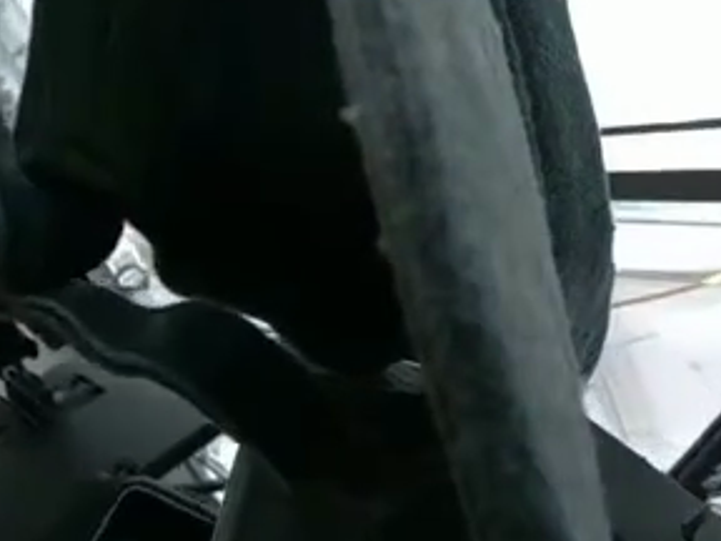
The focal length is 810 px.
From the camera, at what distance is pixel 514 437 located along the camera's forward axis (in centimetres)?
6.3

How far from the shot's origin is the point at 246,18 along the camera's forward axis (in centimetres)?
11.5

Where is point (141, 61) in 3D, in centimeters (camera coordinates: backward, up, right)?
(-11.7, 2.9, -3.0)

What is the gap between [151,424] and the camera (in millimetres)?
775

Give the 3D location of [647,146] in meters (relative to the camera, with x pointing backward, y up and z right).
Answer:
(-1.397, 0.221, 0.511)

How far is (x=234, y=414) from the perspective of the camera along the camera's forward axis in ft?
0.367

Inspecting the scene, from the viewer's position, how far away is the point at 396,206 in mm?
67

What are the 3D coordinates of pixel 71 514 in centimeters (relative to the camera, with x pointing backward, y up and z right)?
(-69.6, -20.2, -23.6)

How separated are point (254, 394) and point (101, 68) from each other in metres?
0.050

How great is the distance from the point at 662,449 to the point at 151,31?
2.864 m

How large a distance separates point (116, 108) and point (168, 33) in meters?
0.013

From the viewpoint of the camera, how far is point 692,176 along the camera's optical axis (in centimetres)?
133.6

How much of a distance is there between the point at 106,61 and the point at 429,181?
0.229 feet

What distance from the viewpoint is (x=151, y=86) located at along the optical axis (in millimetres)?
117

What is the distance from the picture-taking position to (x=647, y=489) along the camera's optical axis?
0.077 metres

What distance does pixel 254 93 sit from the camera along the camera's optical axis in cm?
11.5
